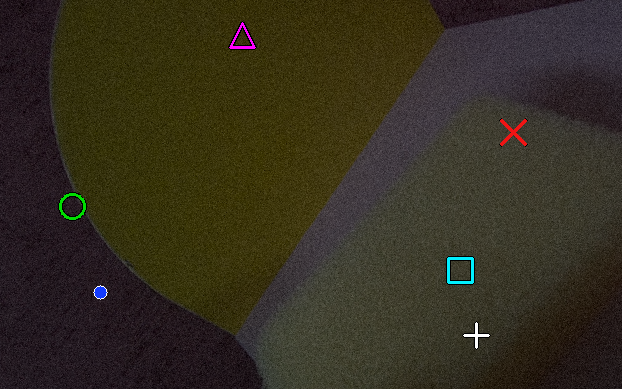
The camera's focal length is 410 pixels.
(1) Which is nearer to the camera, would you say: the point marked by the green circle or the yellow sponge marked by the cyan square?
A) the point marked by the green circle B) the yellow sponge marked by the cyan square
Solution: B
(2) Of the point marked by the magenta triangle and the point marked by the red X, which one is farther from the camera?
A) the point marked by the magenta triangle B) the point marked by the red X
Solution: A
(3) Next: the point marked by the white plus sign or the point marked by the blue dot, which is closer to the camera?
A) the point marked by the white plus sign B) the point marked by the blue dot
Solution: A
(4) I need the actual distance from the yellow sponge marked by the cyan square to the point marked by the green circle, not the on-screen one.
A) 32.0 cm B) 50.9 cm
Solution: B
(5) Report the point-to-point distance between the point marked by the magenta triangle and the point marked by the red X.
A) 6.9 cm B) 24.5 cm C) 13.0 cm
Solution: C
